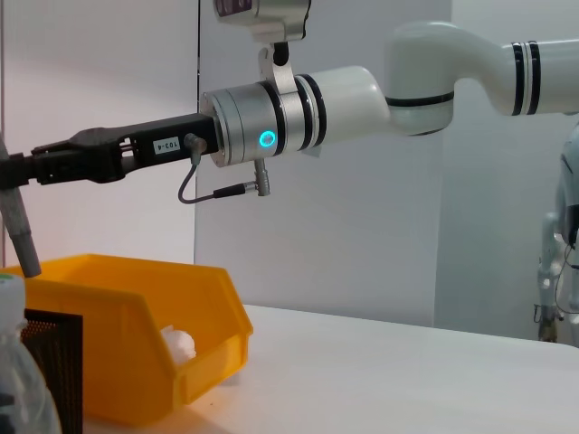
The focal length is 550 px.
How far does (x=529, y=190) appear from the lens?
2379 mm

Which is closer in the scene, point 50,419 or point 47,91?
point 50,419

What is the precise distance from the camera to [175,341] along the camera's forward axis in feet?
1.750

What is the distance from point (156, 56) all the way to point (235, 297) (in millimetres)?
417

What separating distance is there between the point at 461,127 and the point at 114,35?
6.566ft

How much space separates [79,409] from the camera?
1.358ft

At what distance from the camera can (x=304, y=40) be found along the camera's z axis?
33.91 inches

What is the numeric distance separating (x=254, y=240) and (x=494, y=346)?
0.389 m

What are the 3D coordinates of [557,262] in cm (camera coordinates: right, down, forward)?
(101.1, 16.0, 205.4)

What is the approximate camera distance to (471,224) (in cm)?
245.7

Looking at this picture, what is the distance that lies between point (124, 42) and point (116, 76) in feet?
0.165

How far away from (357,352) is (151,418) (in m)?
0.304

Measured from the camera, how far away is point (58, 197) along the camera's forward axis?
0.619 meters

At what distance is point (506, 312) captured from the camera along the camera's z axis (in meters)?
2.447

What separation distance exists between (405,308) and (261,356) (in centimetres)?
29.0

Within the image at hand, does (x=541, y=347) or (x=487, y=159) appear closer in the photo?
(x=541, y=347)

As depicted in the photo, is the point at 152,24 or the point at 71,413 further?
the point at 152,24

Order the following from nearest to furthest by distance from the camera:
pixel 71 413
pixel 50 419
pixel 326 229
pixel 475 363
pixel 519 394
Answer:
pixel 50 419 < pixel 71 413 < pixel 519 394 < pixel 475 363 < pixel 326 229

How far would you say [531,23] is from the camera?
2.258 meters

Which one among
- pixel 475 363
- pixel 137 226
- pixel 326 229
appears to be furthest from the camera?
pixel 326 229

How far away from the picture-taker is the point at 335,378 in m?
0.592

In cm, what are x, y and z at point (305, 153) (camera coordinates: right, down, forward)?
(3.4, -10.4, 86.5)

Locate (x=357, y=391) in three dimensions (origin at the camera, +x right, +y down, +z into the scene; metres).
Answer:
(0.075, 0.174, 0.560)
